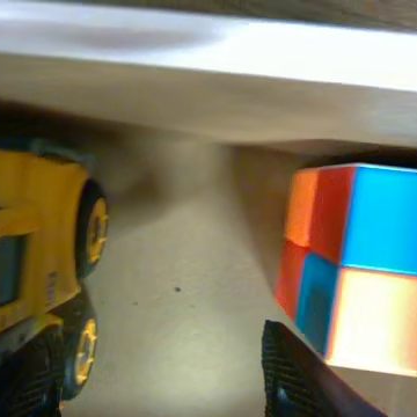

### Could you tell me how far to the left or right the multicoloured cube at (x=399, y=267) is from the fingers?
Approximately 5.9 centimetres right.

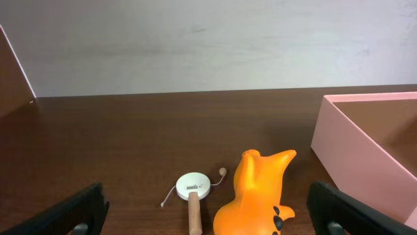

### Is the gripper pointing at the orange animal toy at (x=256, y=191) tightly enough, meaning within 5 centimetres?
no

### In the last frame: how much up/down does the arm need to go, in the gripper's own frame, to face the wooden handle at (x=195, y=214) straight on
Roughly 14.8 centimetres down.

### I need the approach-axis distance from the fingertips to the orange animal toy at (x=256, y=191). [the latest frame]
Approximately 10.0 centimetres.

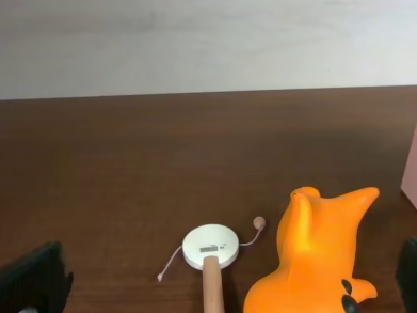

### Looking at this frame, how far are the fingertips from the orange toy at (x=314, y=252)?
That's about 15.4 centimetres.

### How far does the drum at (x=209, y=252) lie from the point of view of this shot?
Around 29.9 centimetres.

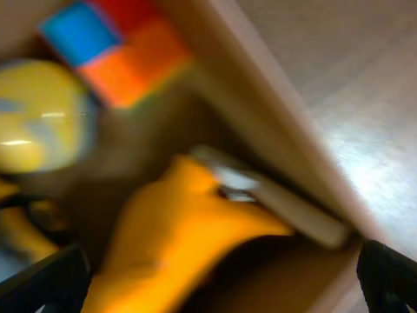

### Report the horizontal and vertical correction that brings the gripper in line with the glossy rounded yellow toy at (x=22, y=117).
Move 8.8 centimetres left and 3.4 centimetres up.

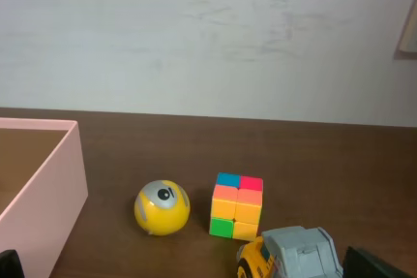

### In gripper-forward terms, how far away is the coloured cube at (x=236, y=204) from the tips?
That'd be 19.1 centimetres.

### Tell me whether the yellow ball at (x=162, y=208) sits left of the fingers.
yes

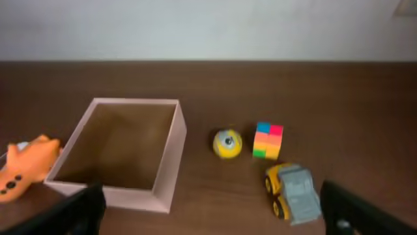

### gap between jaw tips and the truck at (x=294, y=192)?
The gap is 27.1 centimetres.

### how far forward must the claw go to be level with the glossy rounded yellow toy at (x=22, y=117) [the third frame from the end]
Roughly 4.6 centimetres ahead of the tips.

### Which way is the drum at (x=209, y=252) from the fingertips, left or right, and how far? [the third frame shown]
2.3 centimetres left, roughly.

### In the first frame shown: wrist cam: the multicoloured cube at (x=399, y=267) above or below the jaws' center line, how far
Approximately 2.1 centimetres up.

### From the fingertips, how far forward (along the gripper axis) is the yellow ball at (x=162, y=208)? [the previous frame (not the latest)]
Around 18.2 centimetres forward.

